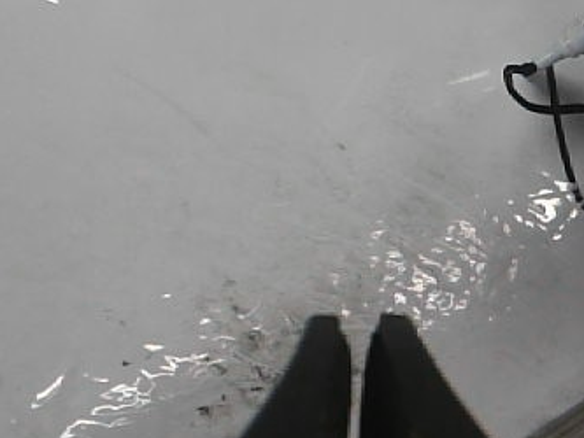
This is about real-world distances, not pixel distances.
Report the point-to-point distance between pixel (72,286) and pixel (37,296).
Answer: roughly 1.0 centimetres
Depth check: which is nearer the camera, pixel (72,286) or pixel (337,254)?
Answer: That would be pixel (72,286).
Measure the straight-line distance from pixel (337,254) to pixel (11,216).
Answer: That's roughly 10.7 centimetres.
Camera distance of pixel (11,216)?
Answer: It's 25.7 centimetres away.
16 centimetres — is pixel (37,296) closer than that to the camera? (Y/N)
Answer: N
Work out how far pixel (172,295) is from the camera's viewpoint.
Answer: 27.4 centimetres from the camera.
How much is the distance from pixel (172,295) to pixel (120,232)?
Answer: My estimate is 2.5 centimetres.
